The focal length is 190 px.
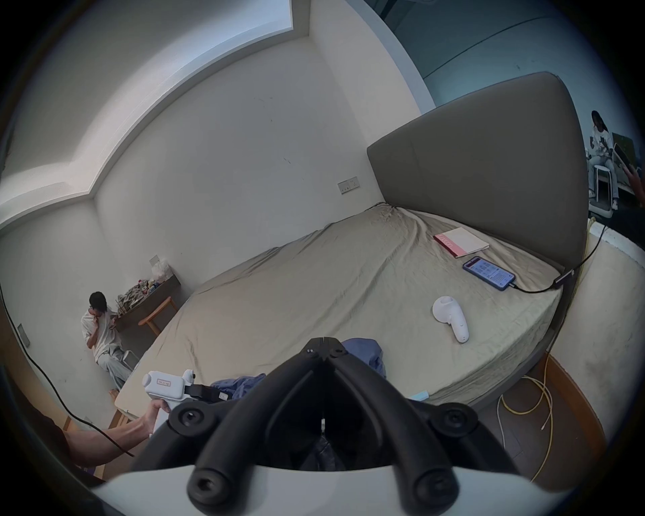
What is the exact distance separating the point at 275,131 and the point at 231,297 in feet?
4.323

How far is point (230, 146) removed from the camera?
133.0 centimetres

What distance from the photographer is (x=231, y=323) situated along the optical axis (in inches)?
30.44

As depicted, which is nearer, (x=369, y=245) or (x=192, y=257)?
(x=369, y=245)

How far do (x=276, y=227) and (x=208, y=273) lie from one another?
34.81 inches

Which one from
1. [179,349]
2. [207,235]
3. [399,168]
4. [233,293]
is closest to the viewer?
[179,349]

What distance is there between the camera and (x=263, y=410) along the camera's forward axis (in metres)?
0.049

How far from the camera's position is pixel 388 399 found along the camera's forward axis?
5.4cm

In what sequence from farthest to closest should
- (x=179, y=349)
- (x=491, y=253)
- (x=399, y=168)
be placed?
(x=399, y=168), (x=179, y=349), (x=491, y=253)

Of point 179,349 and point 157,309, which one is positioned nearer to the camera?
point 179,349

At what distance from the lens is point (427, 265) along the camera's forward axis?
583 millimetres

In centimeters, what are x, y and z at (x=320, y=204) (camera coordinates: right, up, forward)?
(-2.0, 46.1, 157.8)

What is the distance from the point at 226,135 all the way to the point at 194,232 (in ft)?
3.102

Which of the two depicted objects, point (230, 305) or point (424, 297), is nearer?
point (424, 297)

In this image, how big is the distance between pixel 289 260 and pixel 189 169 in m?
1.306

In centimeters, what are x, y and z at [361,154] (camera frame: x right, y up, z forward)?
(33.1, 88.4, 144.9)

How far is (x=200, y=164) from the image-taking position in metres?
1.350

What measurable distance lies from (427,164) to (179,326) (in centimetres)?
169.5

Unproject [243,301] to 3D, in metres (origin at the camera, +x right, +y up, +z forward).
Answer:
(-0.418, -0.225, 0.935)

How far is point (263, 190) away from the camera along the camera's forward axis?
1496 millimetres

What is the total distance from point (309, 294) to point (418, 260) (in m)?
0.435

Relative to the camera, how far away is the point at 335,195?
1558 mm

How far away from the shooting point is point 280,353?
0.505 meters
